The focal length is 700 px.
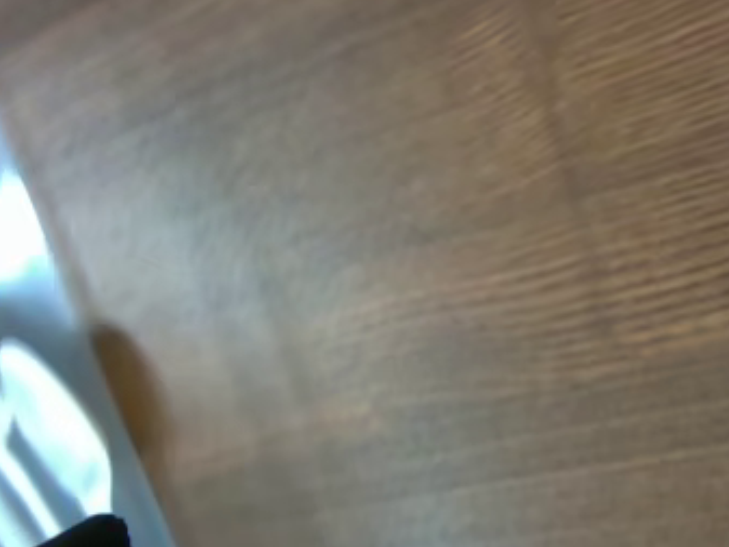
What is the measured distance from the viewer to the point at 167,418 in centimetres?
24.2

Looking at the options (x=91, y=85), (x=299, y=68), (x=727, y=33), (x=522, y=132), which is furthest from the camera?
(x=91, y=85)

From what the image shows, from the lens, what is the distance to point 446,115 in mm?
187

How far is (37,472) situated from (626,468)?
197 mm

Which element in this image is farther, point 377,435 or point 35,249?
point 35,249

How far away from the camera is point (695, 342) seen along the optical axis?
6.71 inches

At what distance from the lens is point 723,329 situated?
167 millimetres

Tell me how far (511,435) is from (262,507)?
8.9 centimetres

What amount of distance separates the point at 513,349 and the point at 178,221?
0.111 metres

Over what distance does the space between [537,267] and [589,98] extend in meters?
0.045

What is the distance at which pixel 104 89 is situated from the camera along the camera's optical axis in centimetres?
22.8

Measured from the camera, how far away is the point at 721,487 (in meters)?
0.173

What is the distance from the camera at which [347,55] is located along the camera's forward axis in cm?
19.5

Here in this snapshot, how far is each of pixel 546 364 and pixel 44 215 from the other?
0.564ft

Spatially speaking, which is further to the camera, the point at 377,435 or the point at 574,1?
the point at 377,435

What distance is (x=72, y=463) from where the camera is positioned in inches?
9.68

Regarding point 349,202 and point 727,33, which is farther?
point 349,202

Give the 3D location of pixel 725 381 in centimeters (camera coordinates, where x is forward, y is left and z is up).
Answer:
(16.9, -9.2, -2.8)

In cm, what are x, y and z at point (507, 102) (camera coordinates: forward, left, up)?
(18.0, -3.7, 4.4)

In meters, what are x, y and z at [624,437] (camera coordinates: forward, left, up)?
(0.182, -0.070, -0.044)

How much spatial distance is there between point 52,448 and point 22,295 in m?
0.054

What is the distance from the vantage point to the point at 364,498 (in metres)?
0.217

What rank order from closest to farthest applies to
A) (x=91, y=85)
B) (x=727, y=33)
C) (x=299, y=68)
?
(x=727, y=33) < (x=299, y=68) < (x=91, y=85)
